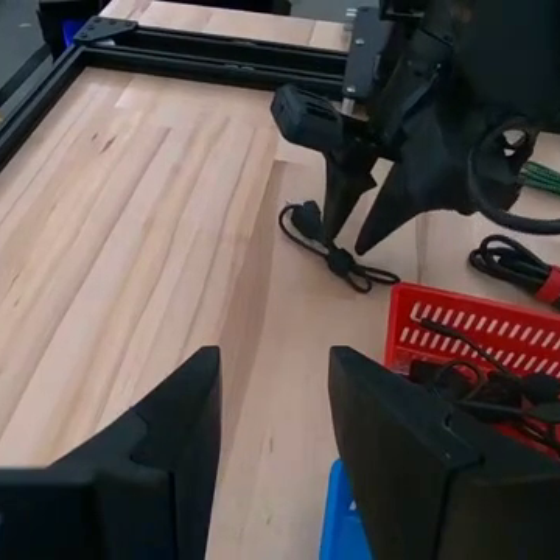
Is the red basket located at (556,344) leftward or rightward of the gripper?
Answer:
right
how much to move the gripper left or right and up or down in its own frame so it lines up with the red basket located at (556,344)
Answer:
right 19.3 cm, then down 8.8 cm
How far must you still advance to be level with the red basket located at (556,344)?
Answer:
18.8 cm
